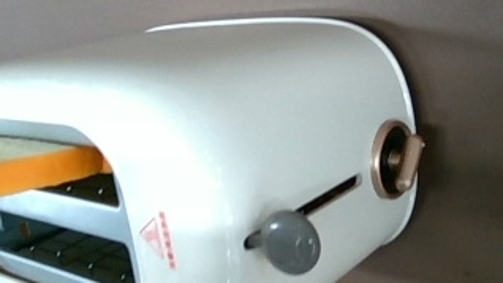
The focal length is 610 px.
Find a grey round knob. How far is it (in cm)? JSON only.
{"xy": [291, 242], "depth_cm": 21.2}
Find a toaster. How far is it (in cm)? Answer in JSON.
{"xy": [260, 143], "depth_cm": 22.9}
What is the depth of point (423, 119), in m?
0.332
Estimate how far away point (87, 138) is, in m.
0.251
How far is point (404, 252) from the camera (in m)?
0.365
